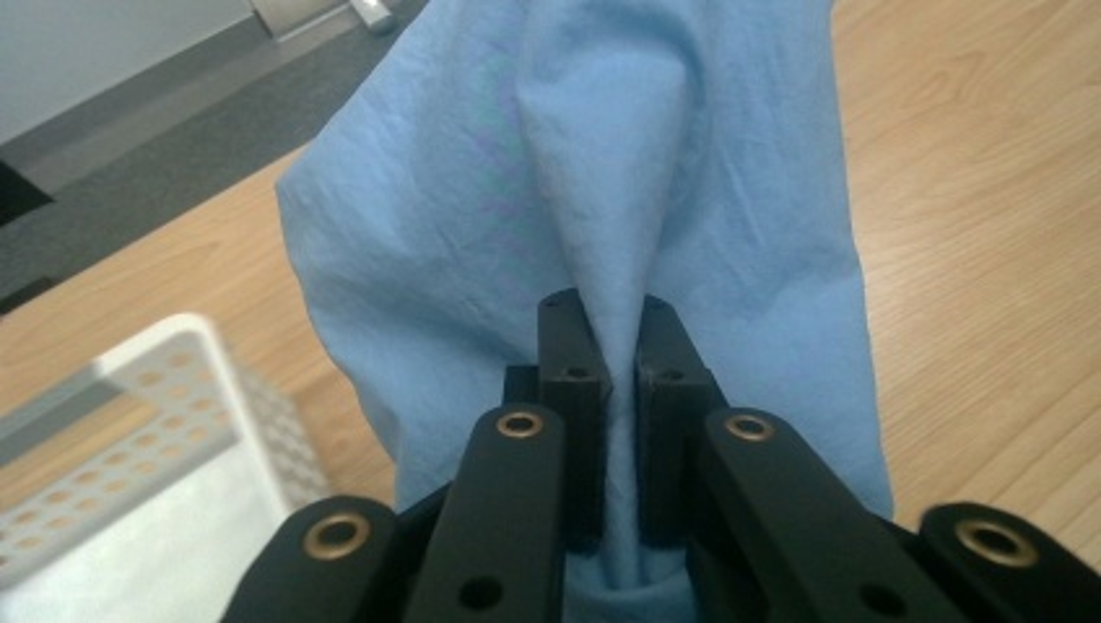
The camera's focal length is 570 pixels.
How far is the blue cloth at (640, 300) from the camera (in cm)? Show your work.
True span ≈ 12.4 cm
Edges: (323, 339), (859, 274)
Span in pixels = √((859 − 323)² + (339 − 274)²) = 540 px
Distance = focal length × true span ÷ span in pixels = 570 × 12.4 ÷ 540 = 13.1 cm
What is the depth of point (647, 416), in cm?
8.0
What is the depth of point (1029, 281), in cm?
25.6
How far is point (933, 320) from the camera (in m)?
0.254
